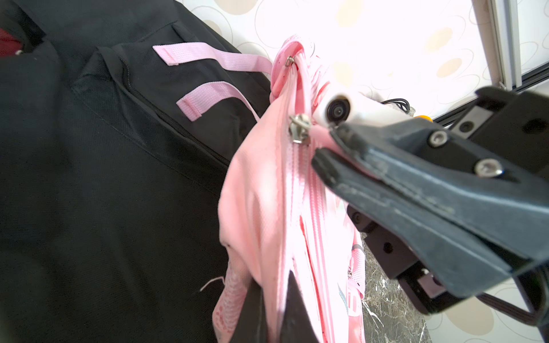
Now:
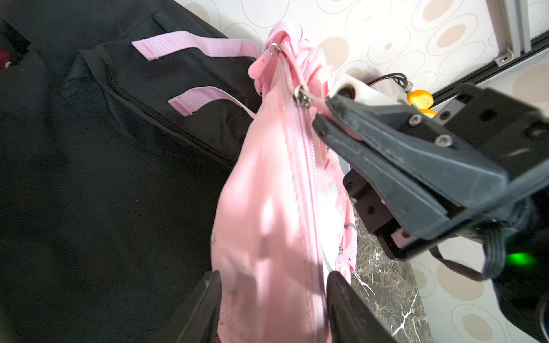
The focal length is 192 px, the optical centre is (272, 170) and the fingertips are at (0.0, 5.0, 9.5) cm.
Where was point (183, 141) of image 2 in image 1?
[197, 149]
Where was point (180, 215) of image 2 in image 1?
[188, 231]
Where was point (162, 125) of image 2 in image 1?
[175, 131]
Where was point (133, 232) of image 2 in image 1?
[138, 248]
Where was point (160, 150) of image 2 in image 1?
[172, 158]
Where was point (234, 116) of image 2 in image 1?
[246, 128]
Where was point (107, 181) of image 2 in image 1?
[113, 188]
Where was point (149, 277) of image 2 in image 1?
[153, 304]
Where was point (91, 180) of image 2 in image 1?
[95, 185]
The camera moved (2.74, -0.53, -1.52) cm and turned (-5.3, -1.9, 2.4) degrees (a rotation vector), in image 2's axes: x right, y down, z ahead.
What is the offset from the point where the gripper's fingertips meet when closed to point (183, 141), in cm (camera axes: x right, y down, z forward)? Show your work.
Match in image 1: (197, 149)
Lens distortion: small
With the camera's turn undone = (197, 149) rotated by (5.3, 1.9, -2.4) degrees = (202, 134)
Parallax in x = 202 - 183 = 19 px
Pixels from centre = 202 - 272 = -70 px
Depth = (focal length * move right - pixels from centre * move ahead) / parallax = (192 * 2.74 - (-70) * (-1.52)) / 19 = (526.08 - 106.4) / 19 = 419.68 / 19 = 22.1 cm
Right of the camera = (x - centre x) * depth / focal length = (183 - 272) * 22.1 / 192 = -10.2 cm
Down from the camera = (y - centre y) * depth / focal length = (141 - 170) * 22.1 / 192 = -3.3 cm
Offset = (right, down, depth) - fingertips = (-10.2, -3.3, 22.1) - (0.0, 5.0, 9.5) = (-10.2, -8.3, 12.6) cm
Between the fingers? no
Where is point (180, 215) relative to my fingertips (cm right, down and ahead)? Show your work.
Match in image 1: (188, 231)
Lens distortion: small
With the camera's turn undone = (188, 231) rotated by (5.3, 1.9, -2.4) degrees = (200, 214)
Parallax in x = 200 - 180 = 20 px
Pixels from centre = 200 - 272 = -72 px
Depth = (focal length * move right - pixels from centre * move ahead) / parallax = (192 * 2.74 - (-72) * (-1.52)) / 20 = (526.08 - 109.44) / 20 = 416.64 / 20 = 20.8 cm
Right of the camera: about -10.1 cm
Down from the camera: about 4.6 cm
Offset = (right, down, depth) - fingertips = (-10.1, 4.6, 20.8) - (0.0, 5.0, 9.5) = (-10.1, -0.4, 11.3) cm
Between the fingers? no
